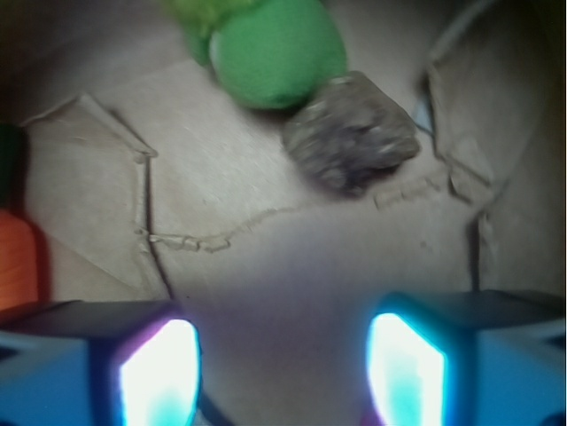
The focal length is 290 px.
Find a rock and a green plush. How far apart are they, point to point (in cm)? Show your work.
Rock: at (351, 133), depth ≈ 7.7 cm
Green plush: at (272, 51), depth ≈ 7.4 cm
Gap across the image ≈ 3.0 cm
Depth gap = 7.7 - 7.4 = 0.3 cm
Total distance = √(gap across the image² + depth gap²) = √(3.0² + 0.3²) = 3.0 cm
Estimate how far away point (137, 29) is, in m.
0.100
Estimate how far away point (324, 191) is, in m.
0.099
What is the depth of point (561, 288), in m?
0.091
